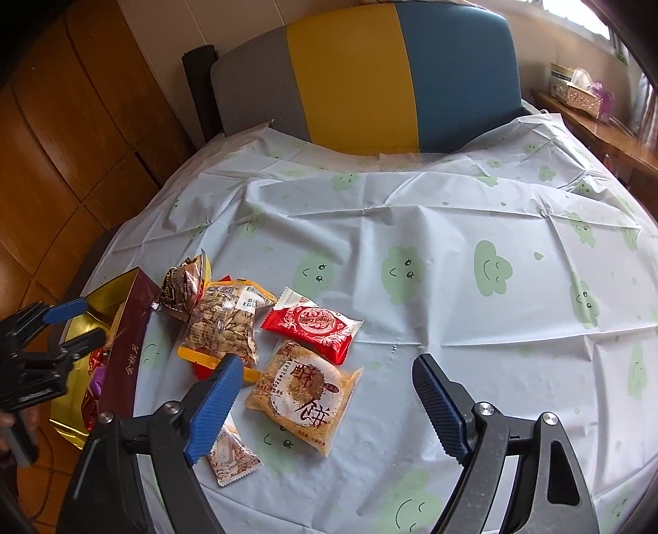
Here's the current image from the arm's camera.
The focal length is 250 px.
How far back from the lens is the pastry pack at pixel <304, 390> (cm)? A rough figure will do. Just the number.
18
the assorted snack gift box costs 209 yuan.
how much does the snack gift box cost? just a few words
209 yuan
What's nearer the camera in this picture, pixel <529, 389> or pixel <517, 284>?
pixel <529, 389>
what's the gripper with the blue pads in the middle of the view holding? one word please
nothing
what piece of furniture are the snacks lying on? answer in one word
bed
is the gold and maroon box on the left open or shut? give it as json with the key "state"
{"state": "open"}
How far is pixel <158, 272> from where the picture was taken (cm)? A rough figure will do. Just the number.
35
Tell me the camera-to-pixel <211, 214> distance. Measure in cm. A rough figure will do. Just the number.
39
